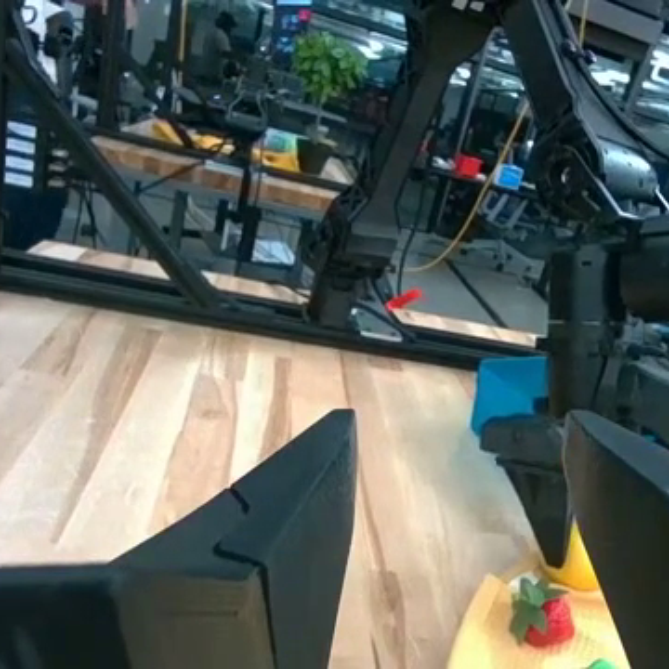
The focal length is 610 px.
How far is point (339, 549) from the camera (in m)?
0.09
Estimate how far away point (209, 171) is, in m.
1.58
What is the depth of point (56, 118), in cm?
54.9
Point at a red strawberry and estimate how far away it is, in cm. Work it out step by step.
Position in the image: (543, 623)
Edges: (514, 610), (571, 618)
Size in pixels = √((571 - 514)² + (618 - 610)²) = 58 px
Actual size ≈ 3.2 cm
Depth = focal length · actual size / size in pixels = 610 · 3.2 / 58 = 33.7 cm
